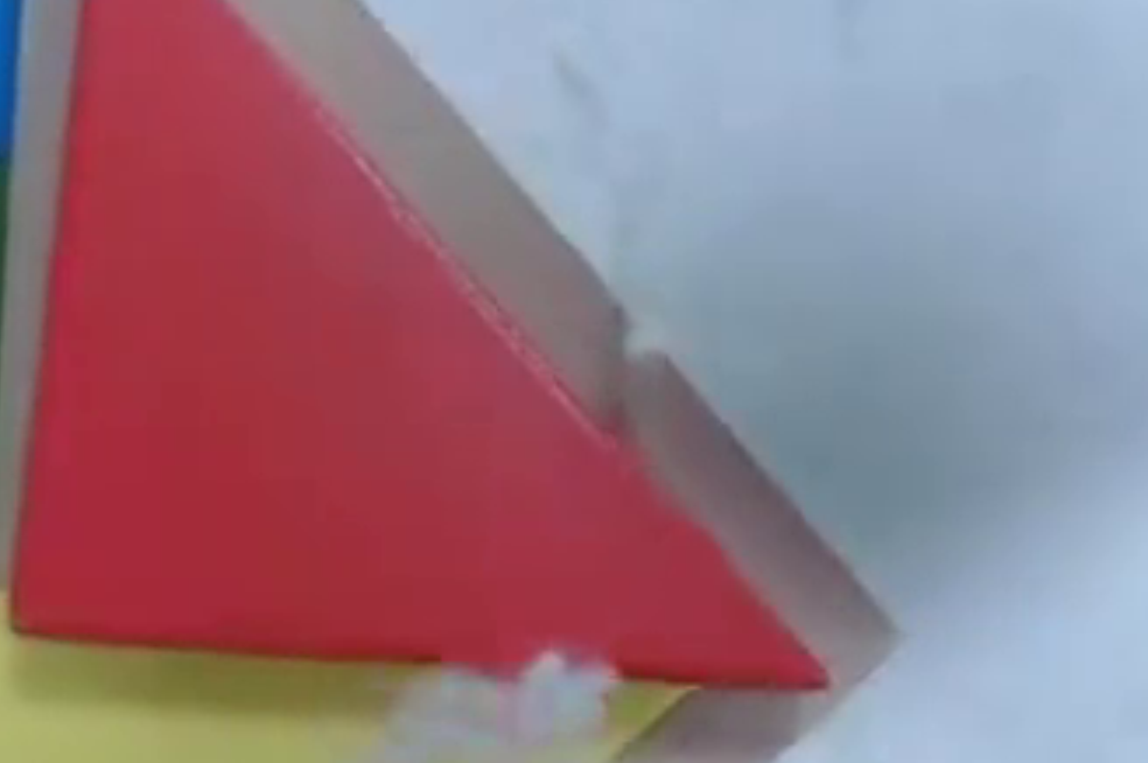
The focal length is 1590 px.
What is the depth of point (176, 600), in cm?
13.5
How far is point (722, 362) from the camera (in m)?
0.14
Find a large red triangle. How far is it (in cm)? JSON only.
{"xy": [309, 453], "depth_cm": 13.7}
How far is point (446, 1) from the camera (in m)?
0.14
